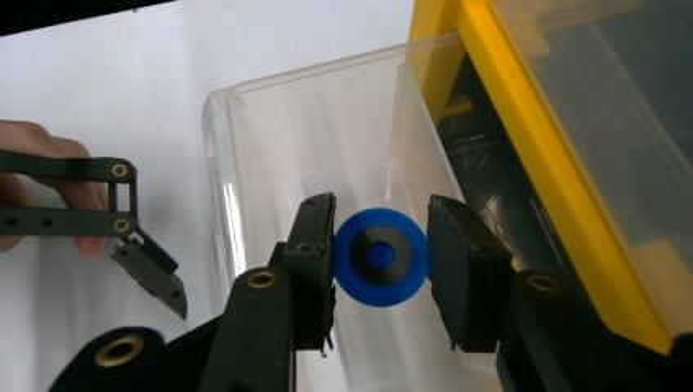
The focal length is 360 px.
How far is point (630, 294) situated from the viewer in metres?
0.09

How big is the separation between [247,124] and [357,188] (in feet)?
0.30

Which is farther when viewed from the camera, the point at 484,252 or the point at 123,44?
the point at 123,44

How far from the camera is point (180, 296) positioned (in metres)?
0.15

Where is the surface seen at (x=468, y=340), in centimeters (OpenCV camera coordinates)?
(2.5, 3.0, 7.2)

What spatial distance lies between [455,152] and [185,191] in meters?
0.18

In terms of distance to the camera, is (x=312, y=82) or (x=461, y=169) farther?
(x=461, y=169)

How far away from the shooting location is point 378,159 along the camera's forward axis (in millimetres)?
225

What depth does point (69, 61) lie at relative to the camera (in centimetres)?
27.1

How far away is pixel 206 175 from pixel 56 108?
12.9 centimetres

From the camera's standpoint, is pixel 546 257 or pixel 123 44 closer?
pixel 546 257

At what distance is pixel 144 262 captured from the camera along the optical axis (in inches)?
5.84

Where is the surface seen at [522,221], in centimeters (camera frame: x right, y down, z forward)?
(10.6, 1.5, 21.3)

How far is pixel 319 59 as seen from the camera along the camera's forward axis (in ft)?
0.89

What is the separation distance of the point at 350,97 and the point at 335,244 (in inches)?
3.52

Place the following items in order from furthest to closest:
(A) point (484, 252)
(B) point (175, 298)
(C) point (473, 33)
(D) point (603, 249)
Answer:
(B) point (175, 298) → (C) point (473, 33) → (D) point (603, 249) → (A) point (484, 252)

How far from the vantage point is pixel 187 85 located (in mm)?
262

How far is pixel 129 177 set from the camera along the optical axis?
148mm

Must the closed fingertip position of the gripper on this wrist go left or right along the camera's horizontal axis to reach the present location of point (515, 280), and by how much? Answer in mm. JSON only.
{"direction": "right", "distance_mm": 23}

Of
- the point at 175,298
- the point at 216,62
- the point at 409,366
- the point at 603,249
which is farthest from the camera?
the point at 216,62

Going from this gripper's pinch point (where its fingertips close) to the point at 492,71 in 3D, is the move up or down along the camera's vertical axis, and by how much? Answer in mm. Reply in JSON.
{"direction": "up", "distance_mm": 50}

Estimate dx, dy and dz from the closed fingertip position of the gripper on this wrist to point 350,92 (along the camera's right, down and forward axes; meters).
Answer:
(-0.007, -0.051, 0.042)

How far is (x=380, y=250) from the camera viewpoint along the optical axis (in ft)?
0.29

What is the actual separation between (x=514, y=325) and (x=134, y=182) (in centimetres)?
15.3

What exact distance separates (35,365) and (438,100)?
0.845 ft

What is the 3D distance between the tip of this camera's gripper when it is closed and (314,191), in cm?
11.9

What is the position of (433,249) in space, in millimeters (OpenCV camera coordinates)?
(22, 13, 88)
